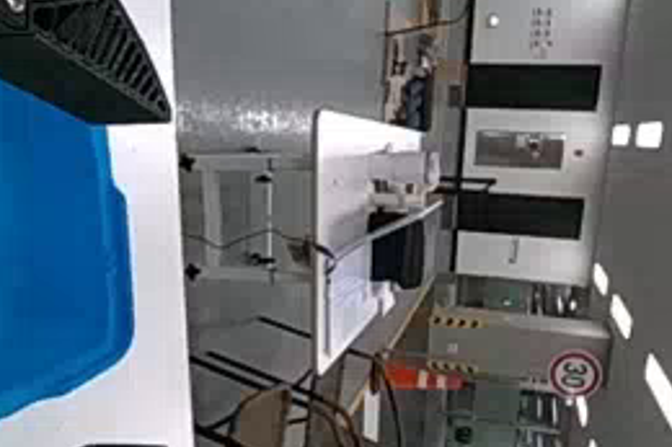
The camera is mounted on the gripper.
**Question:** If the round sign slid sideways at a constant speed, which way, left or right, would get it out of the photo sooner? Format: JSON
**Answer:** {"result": "right"}

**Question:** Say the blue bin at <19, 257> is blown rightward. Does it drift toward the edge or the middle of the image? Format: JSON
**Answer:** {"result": "the middle"}

